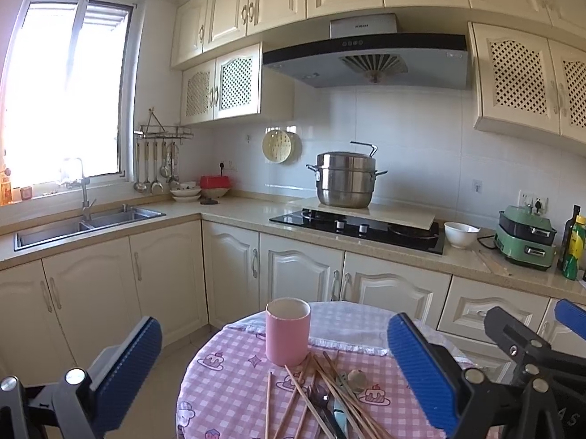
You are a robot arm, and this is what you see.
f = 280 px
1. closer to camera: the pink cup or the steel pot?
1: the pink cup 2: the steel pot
1: the pink cup
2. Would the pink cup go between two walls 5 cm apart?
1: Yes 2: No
2: No
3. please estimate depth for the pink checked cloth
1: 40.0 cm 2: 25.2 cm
1: 40.0 cm
